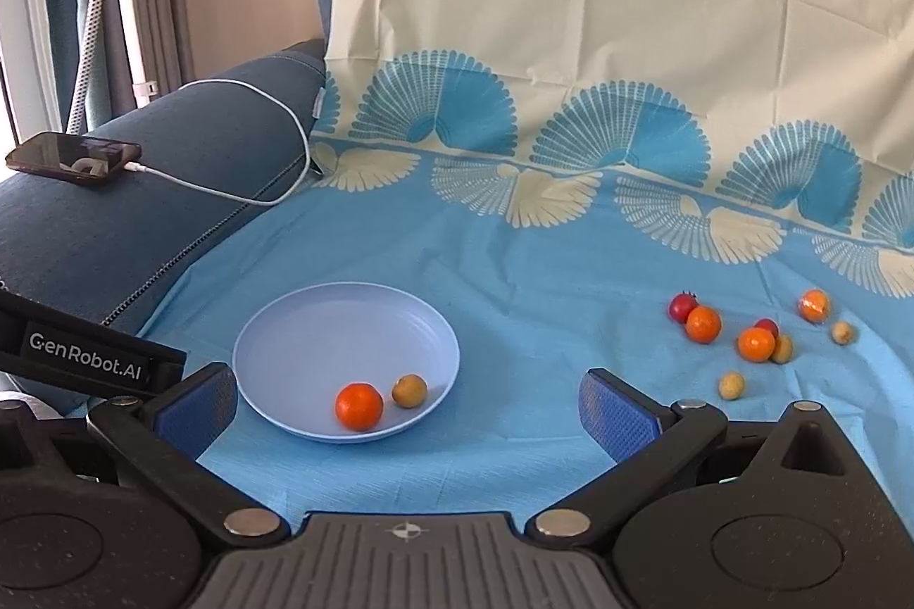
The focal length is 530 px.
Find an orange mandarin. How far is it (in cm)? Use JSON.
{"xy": [360, 406], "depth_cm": 39.6}
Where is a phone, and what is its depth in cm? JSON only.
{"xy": [73, 158], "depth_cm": 46.1}
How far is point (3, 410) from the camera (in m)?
0.074
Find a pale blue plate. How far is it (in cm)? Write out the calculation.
Pixel: (316, 331)
Opposite edges: (232, 353), (458, 371)
Apparent size = √((458 - 232)² + (371 - 353)²) = 227 px
Real size ≈ 20.0 cm
Distance from the camera = focal length · real size / apparent size = 530 · 20.0 / 227 = 46.7 cm
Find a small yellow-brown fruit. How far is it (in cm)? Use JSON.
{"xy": [409, 391], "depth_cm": 41.8}
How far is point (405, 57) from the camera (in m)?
0.784
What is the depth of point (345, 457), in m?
0.377
